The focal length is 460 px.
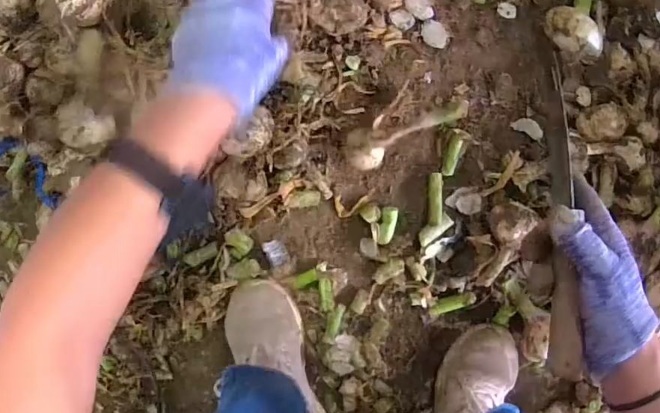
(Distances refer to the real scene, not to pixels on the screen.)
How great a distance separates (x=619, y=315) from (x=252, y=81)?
292 millimetres

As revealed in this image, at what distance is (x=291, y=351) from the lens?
19.35 inches

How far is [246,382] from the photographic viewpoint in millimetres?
404

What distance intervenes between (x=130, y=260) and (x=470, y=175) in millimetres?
371

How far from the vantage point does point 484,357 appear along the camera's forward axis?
1.620 ft

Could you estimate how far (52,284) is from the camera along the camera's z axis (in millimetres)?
222

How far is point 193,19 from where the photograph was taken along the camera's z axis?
0.31 m

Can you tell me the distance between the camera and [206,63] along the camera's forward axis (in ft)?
0.99

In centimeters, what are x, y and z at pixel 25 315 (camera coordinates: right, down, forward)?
(-16.7, 5.7, 20.7)

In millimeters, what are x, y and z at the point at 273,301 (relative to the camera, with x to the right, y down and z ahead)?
(-64, 109, 518)

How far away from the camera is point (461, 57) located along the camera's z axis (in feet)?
1.55

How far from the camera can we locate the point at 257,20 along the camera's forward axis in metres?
0.31

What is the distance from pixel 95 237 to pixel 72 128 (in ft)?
0.70

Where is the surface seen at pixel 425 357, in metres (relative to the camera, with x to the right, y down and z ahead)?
(0.123, 0.186, 0.547)

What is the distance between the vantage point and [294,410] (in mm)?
423
